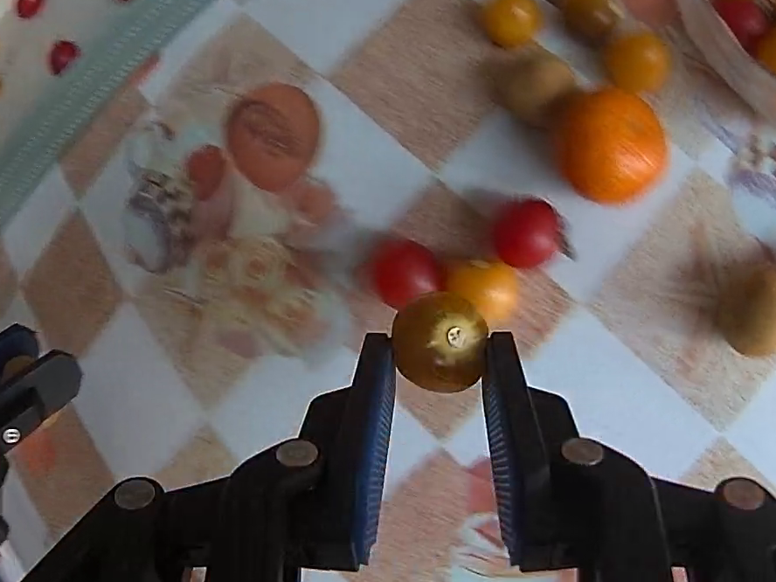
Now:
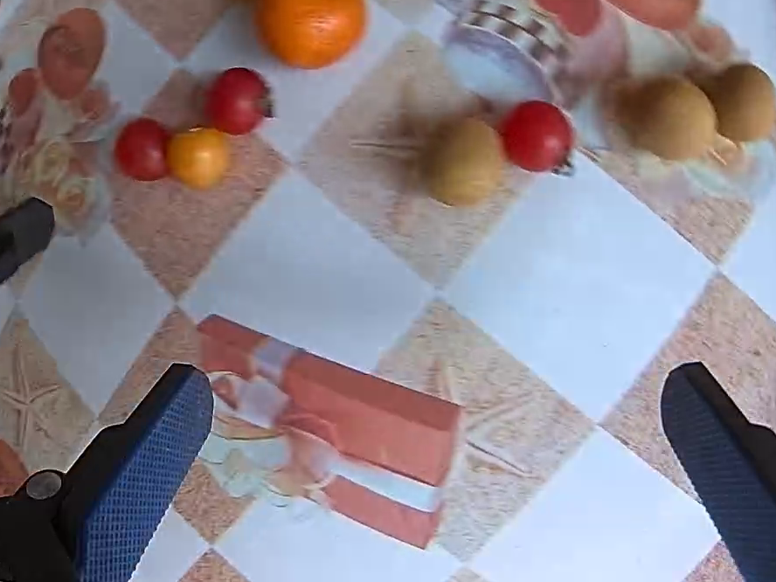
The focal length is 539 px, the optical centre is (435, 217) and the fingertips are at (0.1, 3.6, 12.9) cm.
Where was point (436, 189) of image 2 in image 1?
[740, 342]
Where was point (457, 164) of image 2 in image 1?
[765, 321]
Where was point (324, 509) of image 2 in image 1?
out of view
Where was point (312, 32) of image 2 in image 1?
[622, 170]
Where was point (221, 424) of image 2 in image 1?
[482, 562]
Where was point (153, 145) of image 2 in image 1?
[421, 273]
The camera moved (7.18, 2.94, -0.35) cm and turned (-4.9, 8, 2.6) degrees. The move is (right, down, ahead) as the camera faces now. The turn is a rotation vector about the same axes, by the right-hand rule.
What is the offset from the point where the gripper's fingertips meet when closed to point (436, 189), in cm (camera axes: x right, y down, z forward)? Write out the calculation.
Match in image 1: (740, 342)
Lens distortion: too large to triangulate
Depth ≈ 15.4 cm
Right of the camera = (x - centre x) * depth / focal length = (436 - 435) * 15.4 / 539 = 0.0 cm
Down from the camera = (y - centre y) * depth / focal length = (189 - 217) * 15.4 / 539 = -0.8 cm
From the fingertips = (right, down, depth) - fingertips = (0.0, -0.8, 15.4) - (0.1, 3.6, 12.9) = (-0.1, -4.4, 2.5) cm
Would the fingertips close on that exact spot? no
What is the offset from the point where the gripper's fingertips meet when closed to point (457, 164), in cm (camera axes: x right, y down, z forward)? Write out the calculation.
Match in image 1: (765, 321)
Lens distortion: too large to triangulate
Depth ≈ 14.9 cm
Right of the camera = (x - centre x) * depth / focal length = (457 - 435) * 14.9 / 539 = 0.6 cm
Down from the camera = (y - centre y) * depth / focal length = (164 - 217) * 14.9 / 539 = -1.5 cm
From the fingertips = (right, down, depth) - fingertips = (0.6, -1.5, 14.9) - (0.1, 3.6, 12.9) = (0.5, -5.1, 2.0) cm
Would the fingertips close on that exact spot? no
